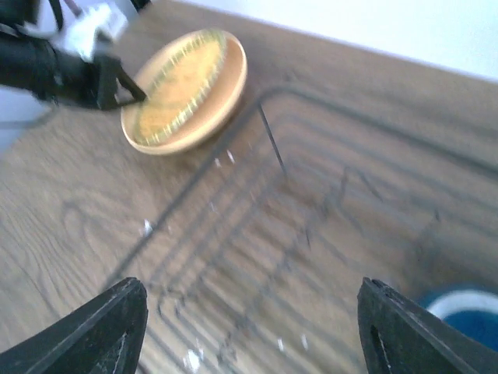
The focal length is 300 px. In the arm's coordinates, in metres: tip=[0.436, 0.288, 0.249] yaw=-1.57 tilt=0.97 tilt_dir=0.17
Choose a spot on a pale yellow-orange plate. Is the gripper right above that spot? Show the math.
Pale yellow-orange plate: at (210, 116)
Where the gripper would land: (308, 336)
Offset right in the picture ≈ -0.095 m
Offset up in the picture ≈ 0.241 m
Picture right, in the arm's axes = (cos(yaw), sin(yaw)) = (cos(-1.57), sin(-1.57)) = (0.001, -1.000)
Picture up, in the arm's axes = (-sin(yaw), cos(yaw)) = (1.000, 0.001)
Move = offset right * picture right + offset up * picture up = -0.095 * (0.001, -1.000) + 0.241 * (1.000, 0.001) = (0.241, 0.095) m
New position = tip + move = (0.436, 0.288) + (0.241, 0.095) = (0.677, 0.383) m
Distance to move = sqrt(0.241^2 + 0.095^2) = 0.259 m
Lined up (within 0.02 m)? 0.259 >= 0.02, so no
